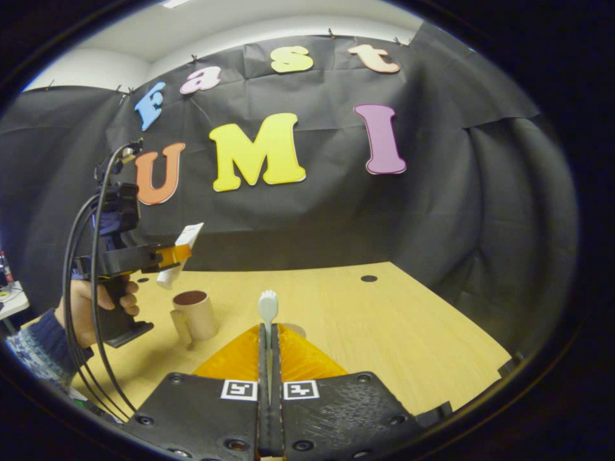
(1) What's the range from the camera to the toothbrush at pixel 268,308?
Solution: 5.3 inches
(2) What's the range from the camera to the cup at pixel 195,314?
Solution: 11.1 inches
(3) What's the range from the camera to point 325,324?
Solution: 14.8 inches
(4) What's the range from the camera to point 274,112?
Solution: 27.0 inches
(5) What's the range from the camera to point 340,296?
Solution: 19.7 inches
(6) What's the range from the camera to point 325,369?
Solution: 3.1 inches
